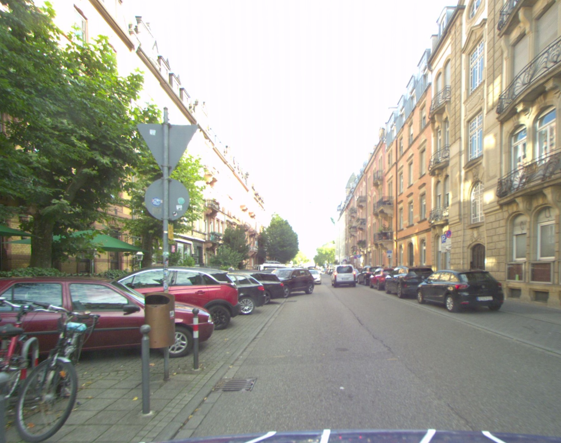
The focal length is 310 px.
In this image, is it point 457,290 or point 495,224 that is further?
point 495,224

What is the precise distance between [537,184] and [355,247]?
4829 centimetres

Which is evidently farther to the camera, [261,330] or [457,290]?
[457,290]

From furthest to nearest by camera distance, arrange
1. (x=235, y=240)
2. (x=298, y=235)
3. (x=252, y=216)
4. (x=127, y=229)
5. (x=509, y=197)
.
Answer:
(x=298, y=235)
(x=252, y=216)
(x=235, y=240)
(x=127, y=229)
(x=509, y=197)

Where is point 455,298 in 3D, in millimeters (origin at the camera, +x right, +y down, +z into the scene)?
(5579, 2397, 8917)

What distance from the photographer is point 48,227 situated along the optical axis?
11.1 metres

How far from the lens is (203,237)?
35.1m

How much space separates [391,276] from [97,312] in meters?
13.7

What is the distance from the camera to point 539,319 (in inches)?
304

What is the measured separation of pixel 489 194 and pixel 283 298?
34.5 feet

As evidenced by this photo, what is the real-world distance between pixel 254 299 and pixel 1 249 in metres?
10.2

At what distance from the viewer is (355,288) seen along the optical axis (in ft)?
74.2

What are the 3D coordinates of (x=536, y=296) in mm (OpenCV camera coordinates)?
(9503, 2665, 9942)

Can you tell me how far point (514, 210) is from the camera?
11520mm

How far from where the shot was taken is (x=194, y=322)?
5615mm

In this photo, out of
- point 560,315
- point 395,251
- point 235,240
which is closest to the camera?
point 560,315

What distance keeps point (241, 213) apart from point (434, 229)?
125 ft

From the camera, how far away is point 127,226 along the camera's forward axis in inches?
726

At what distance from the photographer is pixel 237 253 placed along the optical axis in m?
35.7

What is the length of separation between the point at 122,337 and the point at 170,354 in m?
1.31

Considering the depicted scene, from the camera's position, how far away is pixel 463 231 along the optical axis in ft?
51.5

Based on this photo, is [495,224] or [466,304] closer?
[466,304]

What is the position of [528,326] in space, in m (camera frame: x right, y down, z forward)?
(6.65, 2.73, 7.09)
